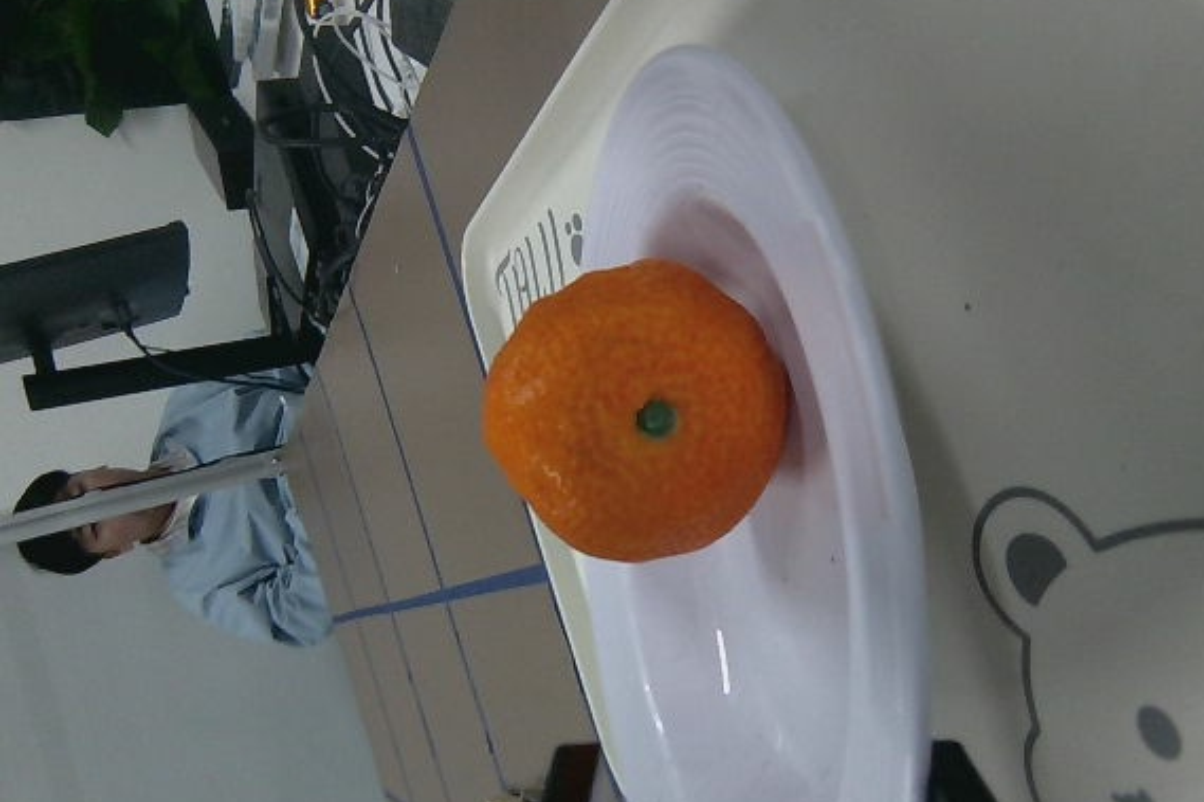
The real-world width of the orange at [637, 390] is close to 3 inches.
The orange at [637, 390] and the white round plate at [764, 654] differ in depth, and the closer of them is the orange.
